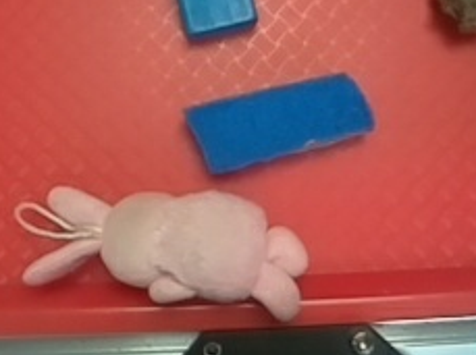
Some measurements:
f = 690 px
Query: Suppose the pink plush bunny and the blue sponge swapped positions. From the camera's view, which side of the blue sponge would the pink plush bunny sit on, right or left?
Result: right
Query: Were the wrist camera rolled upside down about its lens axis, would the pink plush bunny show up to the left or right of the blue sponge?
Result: right
